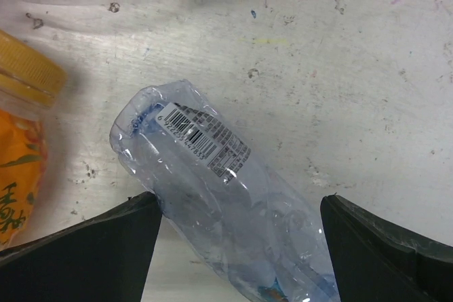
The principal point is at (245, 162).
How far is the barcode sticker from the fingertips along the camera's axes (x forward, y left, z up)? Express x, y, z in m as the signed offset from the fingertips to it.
(-0.016, 0.014, 0.028)
